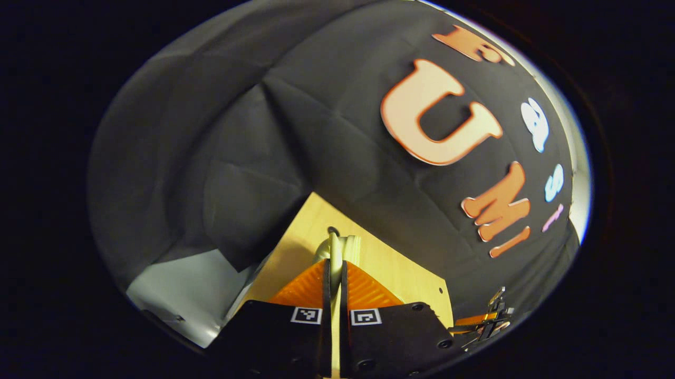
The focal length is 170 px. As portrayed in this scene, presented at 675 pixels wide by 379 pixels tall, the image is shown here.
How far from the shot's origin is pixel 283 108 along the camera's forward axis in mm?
489

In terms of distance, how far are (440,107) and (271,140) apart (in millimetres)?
589

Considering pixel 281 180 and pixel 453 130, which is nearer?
pixel 453 130

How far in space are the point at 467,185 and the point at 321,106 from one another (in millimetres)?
570

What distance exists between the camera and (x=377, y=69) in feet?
1.10

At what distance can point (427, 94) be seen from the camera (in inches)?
13.36

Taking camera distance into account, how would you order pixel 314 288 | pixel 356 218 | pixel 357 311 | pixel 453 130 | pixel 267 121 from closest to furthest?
pixel 357 311
pixel 314 288
pixel 453 130
pixel 267 121
pixel 356 218

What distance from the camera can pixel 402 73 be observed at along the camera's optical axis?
12.66 inches

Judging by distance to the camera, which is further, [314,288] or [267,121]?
[267,121]

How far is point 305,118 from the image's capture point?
0.49m

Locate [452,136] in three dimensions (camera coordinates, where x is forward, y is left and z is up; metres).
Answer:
(0.388, -0.342, 0.190)

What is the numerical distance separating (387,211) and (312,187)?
331mm

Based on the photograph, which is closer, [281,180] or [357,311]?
[357,311]

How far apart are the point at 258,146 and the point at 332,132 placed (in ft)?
0.99

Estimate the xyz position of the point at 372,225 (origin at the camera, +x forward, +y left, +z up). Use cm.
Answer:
(71.0, -15.4, -16.3)

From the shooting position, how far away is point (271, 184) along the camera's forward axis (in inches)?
26.79

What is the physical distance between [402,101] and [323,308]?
1.648 ft

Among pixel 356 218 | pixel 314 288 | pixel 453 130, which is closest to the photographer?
pixel 314 288

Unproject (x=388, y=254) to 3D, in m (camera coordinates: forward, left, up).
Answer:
(0.733, -0.251, -0.338)

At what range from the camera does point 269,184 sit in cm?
67.6

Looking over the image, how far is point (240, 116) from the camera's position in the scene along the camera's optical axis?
0.51 meters

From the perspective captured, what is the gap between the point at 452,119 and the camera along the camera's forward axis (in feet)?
1.18

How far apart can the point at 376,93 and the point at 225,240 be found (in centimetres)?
97.4
